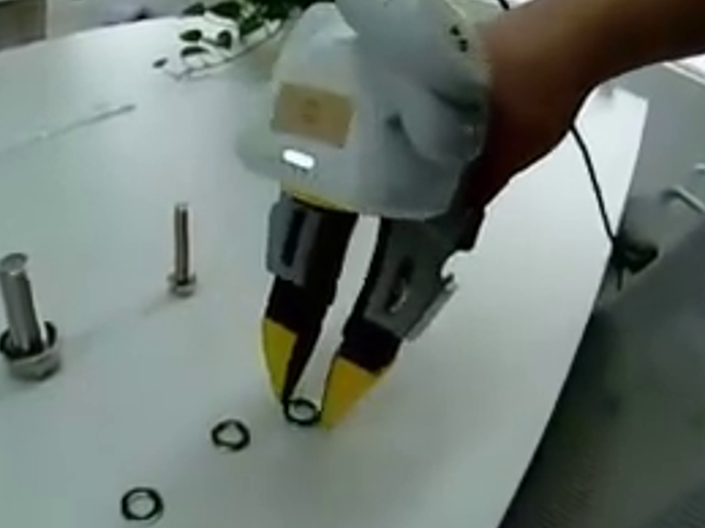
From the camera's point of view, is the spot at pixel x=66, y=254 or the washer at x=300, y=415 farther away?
the spot at pixel x=66, y=254
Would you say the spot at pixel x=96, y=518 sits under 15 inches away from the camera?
yes
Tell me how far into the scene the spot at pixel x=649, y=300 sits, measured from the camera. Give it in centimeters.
39 centimeters
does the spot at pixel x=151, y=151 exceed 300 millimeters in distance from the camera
yes
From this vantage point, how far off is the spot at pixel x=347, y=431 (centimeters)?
29 centimeters
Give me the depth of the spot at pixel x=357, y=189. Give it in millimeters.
171 millimeters
